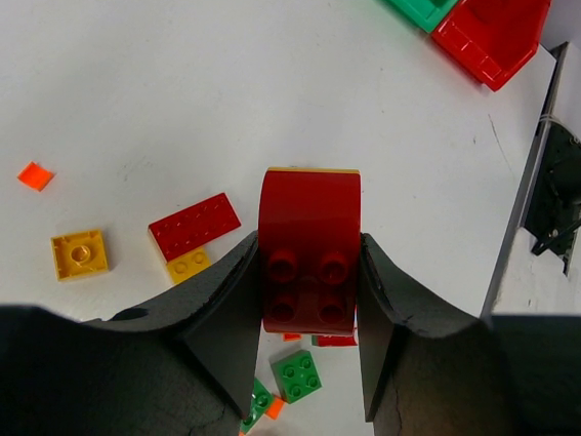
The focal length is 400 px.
In a mirrored copy of this image, which would be further right, the red lego brick at pixel (182, 231) or the yellow brick at pixel (80, 256)?
The yellow brick.
A hand reaching in from which edge of the photo is more likely to knock the yellow brick at pixel (80, 256), right or left?
Left.
Looking from the camera, where would a wedge on the red lego brick at pixel (182, 231) stop it from drifting sideways into the green brick at pixel (297, 377), right or left?
Right.
Printing this photo line by line beginning at the top, would the red lego brick at pixel (182, 231) start printing earlier than the green brick at pixel (297, 377)?
Yes.
If you cropped rows off the top of the photo one at a time, which of the green brick at pixel (297, 377) or the yellow brick at pixel (80, 256) would disappear first?
The yellow brick.
